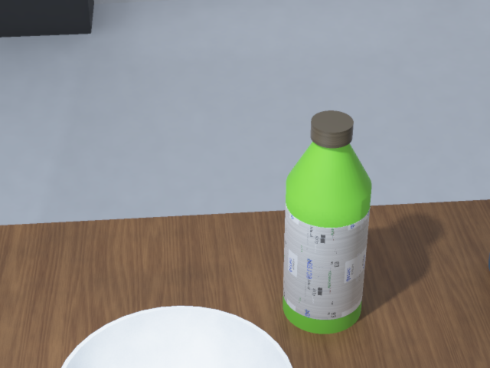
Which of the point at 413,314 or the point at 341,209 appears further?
the point at 413,314

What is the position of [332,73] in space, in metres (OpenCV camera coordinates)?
(0.260, -0.326, 2.909)

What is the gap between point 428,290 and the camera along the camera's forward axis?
31.78 inches

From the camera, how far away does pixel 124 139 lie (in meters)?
2.615

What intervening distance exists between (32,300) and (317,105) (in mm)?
2021

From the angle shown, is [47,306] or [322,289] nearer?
[322,289]

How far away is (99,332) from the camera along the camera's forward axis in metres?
0.700

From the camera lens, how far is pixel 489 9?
10.738 ft

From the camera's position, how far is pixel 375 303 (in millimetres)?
795

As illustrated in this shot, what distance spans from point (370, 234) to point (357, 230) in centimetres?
15.4

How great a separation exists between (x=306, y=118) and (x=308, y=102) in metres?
0.089

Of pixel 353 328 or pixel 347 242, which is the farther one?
pixel 353 328

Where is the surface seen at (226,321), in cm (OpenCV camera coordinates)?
(-1.4, 10.0, 71.5)

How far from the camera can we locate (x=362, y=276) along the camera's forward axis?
29.77 inches

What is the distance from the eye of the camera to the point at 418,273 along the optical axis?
2.709 ft

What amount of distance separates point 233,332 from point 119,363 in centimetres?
8.6

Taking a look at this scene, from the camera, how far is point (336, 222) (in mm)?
704

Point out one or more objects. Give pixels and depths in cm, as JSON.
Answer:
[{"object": "bottle", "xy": [326, 229], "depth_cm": 70.7}]
